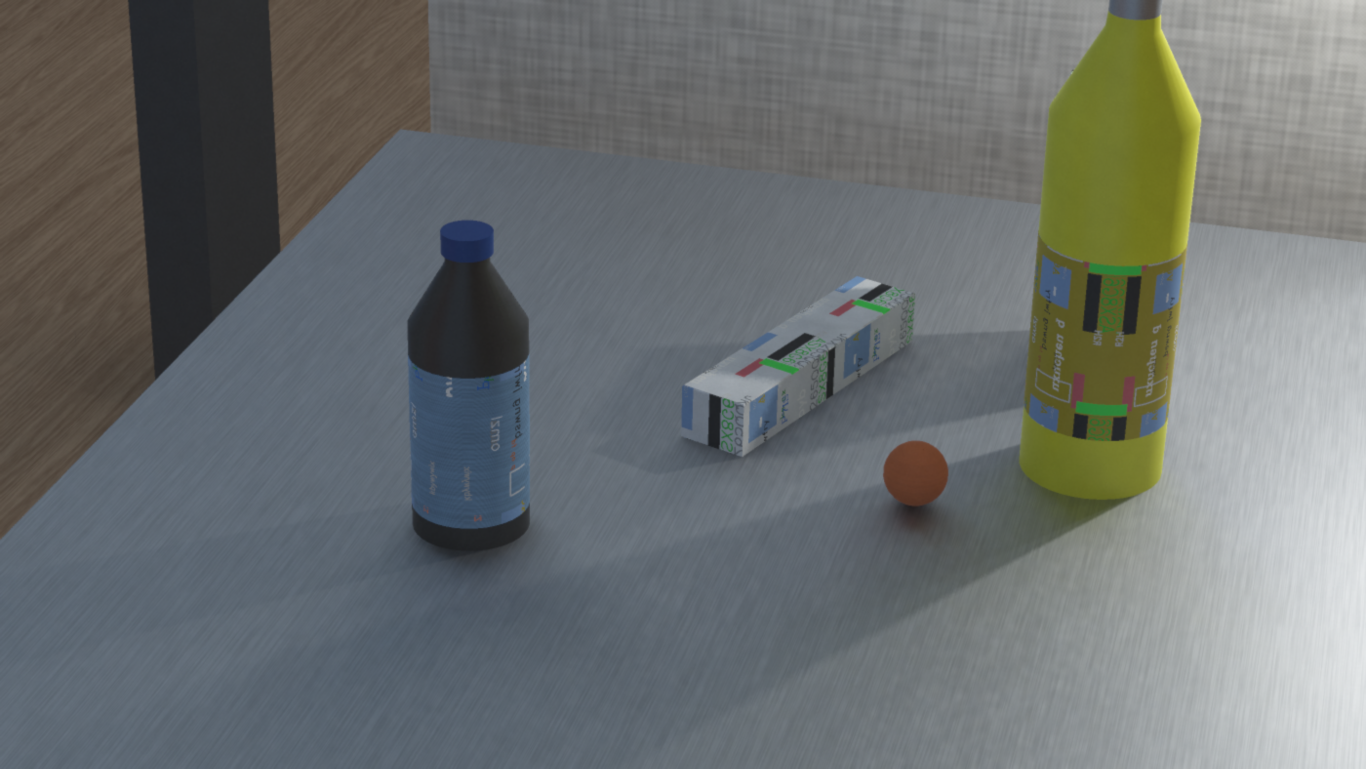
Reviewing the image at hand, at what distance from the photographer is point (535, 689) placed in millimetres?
1484

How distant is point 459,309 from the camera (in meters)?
1.56

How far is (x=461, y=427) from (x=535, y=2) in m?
0.75

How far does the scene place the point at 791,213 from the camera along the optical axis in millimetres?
2072

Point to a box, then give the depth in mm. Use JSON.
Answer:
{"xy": [796, 366], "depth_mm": 1757}

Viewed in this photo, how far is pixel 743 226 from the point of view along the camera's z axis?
6.716ft

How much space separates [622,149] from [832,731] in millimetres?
917

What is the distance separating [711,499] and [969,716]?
0.27 meters

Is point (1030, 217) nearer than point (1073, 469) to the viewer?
No

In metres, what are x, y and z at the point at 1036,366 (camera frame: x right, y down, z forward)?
(0.213, -0.011, 1.677)

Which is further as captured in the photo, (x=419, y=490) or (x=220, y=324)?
(x=220, y=324)

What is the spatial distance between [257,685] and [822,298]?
1.752 ft

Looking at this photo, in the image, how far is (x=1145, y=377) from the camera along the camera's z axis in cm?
165.4

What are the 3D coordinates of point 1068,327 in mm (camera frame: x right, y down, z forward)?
(228, -34, 1644)

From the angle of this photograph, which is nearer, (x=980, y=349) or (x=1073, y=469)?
(x=1073, y=469)

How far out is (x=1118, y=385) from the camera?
165.1 centimetres

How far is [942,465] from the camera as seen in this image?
5.439 feet

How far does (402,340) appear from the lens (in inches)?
73.38
